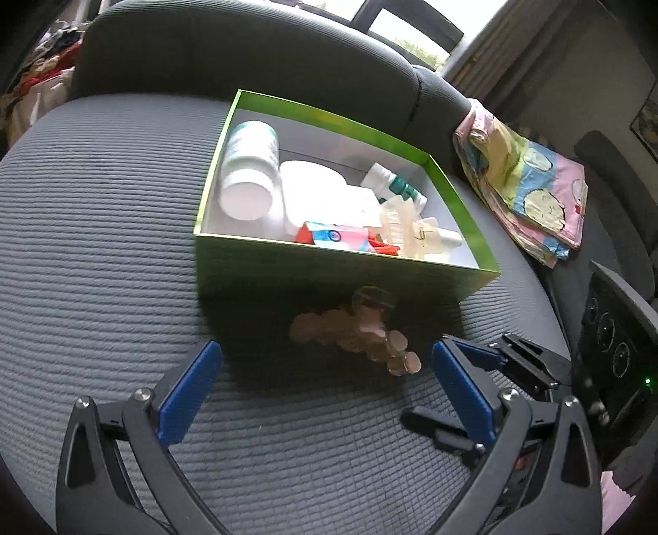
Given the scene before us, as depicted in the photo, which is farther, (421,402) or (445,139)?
(445,139)

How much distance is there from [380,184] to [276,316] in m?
0.200

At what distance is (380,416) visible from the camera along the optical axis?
0.159 m

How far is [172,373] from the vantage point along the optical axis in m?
0.076

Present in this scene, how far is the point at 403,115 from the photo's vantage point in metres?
0.480

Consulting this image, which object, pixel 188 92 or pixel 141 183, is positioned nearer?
pixel 141 183

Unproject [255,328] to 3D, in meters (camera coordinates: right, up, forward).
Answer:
(-0.050, -0.040, 0.161)

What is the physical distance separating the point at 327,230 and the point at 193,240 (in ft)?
0.345

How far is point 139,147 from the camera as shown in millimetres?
193

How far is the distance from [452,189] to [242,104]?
0.274 meters

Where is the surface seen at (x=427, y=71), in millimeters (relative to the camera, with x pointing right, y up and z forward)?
(257, 523, 476)

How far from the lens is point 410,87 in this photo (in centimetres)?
44.1

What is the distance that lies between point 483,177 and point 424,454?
0.673 meters

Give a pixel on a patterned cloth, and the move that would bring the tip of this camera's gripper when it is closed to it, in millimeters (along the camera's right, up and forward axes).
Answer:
(526, 181), offset (644, 323, 473)

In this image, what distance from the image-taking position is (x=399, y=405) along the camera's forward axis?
171 millimetres

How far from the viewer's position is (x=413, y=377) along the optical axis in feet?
0.621

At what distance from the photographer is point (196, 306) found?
0.492ft

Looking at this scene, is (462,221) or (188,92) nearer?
(462,221)
